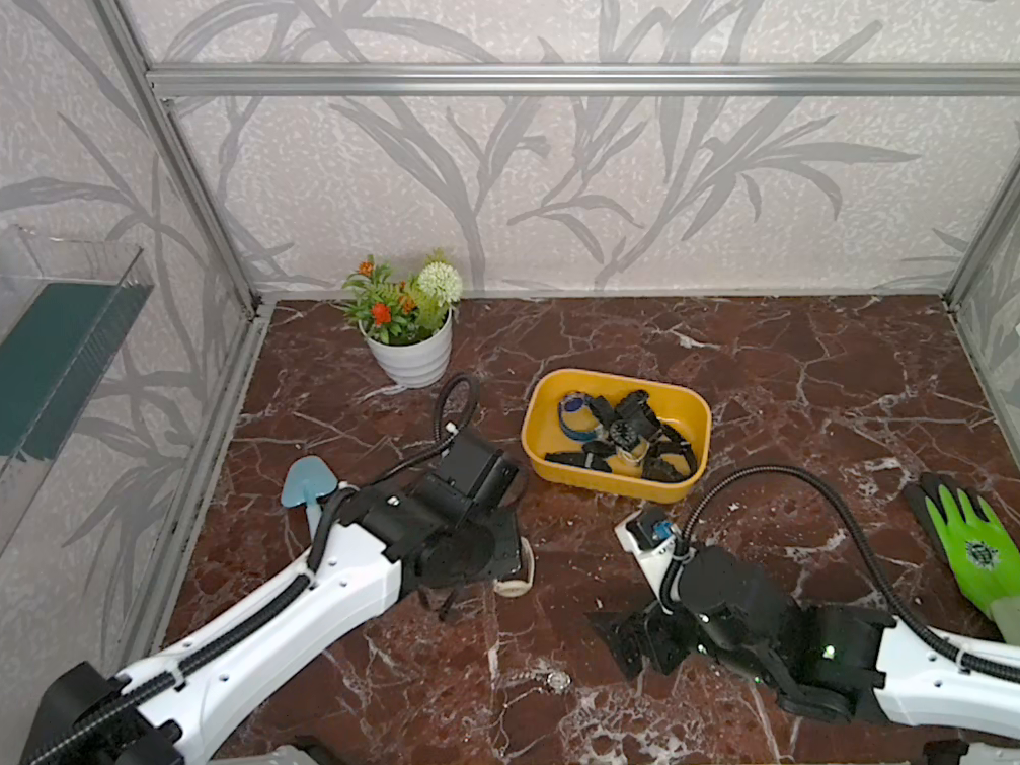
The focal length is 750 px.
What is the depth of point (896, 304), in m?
1.226
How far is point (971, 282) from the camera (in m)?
1.220
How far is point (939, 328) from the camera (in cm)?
119.9
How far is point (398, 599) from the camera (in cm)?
56.4
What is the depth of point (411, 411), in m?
1.088
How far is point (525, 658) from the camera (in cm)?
86.5
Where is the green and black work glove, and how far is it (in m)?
(981, 552), 0.923 m
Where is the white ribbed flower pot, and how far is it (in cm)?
(421, 362), 106.4 cm
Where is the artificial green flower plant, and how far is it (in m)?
(393, 310), 1.004 m
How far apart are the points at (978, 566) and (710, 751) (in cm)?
40.7
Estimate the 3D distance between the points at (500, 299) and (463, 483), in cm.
63.6
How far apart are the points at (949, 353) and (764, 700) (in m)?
0.637
